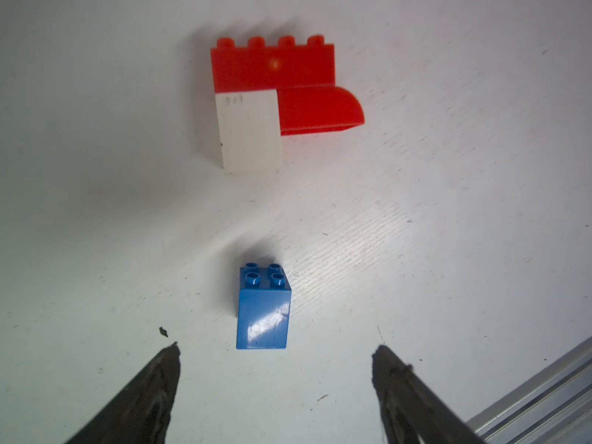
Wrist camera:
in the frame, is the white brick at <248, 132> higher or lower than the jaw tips higher
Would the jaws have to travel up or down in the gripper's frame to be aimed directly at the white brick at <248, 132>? up
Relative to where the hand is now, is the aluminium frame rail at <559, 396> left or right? right
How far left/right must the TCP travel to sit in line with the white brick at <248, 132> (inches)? 0.6 left
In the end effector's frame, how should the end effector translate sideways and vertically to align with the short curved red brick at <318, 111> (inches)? 0.9 right / 3.0 up
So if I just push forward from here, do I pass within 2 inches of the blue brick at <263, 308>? yep
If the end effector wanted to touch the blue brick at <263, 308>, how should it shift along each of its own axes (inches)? 0.3 left / 0.9 down / 1.9 forward
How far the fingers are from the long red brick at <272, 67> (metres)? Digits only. 0.128
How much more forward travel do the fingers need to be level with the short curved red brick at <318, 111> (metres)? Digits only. 0.083
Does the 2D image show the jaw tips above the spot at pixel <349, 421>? yep
